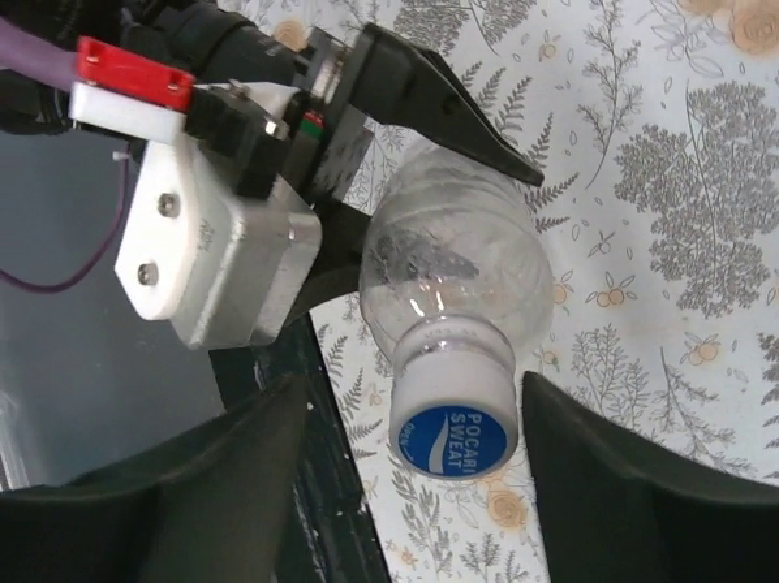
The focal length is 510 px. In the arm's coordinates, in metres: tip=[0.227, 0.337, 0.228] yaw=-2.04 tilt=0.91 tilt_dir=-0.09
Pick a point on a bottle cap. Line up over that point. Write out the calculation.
Bottle cap: pixel (452, 396)
Going straight down, the gripper lands at: (554, 332)
Offset right in the image: about 0.025 m (measured parallel to the ground, though from here the point appears left of the landing spot)
Offset up in the image: about 0.005 m (measured parallel to the ground, though from here the point appears below the landing spot)
Image right, in the arm's axes = (cos(yaw), sin(yaw)) = (cos(-2.04), sin(-2.04)) = (-0.452, -0.892)
Image up, in the arm's axes = (-sin(yaw), cos(yaw)) = (0.892, -0.452)
Move = offset right * image right + offset up * image up = 0.025 * (-0.452, -0.892) + 0.005 * (0.892, -0.452) = (-0.007, -0.025) m
New position = tip + move = (0.227, 0.337) + (-0.007, -0.025) = (0.220, 0.312) m
Length of the move = sqrt((-0.007)^2 + (-0.025)^2) = 0.026 m
Lined up before moving (within 0.02 m)? 0.026 >= 0.02, so no
